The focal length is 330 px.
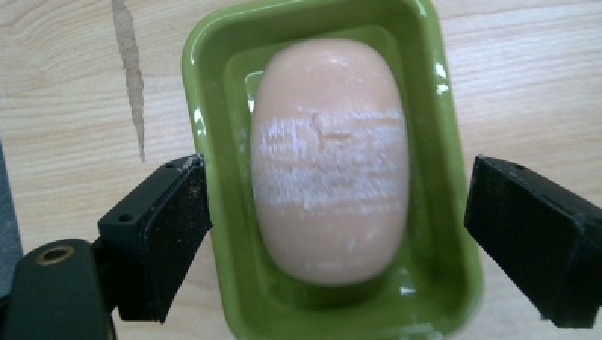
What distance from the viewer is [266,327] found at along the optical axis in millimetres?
126

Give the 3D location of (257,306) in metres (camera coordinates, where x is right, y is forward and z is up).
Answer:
(-0.017, 0.129, -0.054)

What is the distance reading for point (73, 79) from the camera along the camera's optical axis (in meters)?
0.16

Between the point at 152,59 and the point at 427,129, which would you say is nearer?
the point at 427,129

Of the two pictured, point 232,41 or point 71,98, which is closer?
point 232,41

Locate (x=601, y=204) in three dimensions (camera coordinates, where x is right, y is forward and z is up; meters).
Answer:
(0.132, 0.142, -0.015)

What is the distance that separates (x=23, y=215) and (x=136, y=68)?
94mm

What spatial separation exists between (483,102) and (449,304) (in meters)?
0.09

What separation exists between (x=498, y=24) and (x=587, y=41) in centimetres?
3.8

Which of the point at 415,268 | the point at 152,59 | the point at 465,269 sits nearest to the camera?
the point at 465,269

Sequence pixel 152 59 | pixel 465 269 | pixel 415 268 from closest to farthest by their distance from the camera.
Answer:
pixel 465 269
pixel 415 268
pixel 152 59

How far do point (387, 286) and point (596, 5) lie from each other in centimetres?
15.3

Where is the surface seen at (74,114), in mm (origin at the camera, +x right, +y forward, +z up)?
(-112, 162, 28)

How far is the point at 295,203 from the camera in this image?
116mm

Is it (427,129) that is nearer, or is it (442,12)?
(427,129)

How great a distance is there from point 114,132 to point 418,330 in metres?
0.16

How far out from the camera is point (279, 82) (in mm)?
120

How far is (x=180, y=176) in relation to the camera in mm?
86

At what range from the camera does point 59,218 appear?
0.535 feet

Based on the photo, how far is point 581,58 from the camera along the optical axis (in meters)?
0.14

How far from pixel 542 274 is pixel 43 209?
0.670 ft

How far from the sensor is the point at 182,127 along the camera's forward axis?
15.6cm

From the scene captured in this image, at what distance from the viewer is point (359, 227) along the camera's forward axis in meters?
0.11
